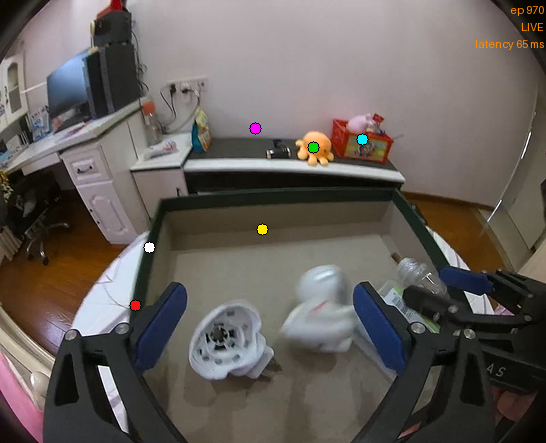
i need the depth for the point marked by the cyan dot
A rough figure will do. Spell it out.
Ninety-nine centimetres.
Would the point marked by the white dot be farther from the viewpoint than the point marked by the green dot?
No.
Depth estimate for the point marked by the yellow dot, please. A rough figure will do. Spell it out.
Twenty-four centimetres.
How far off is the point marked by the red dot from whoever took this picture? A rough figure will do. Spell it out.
Twelve centimetres.
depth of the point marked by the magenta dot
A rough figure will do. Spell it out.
One hundred sixteen centimetres.
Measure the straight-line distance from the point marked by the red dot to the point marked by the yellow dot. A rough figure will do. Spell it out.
Sixteen centimetres.
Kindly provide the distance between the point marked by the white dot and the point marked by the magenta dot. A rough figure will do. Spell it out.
One hundred fifteen centimetres.
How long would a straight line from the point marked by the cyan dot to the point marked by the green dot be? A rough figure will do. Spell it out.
Thirty-one centimetres.
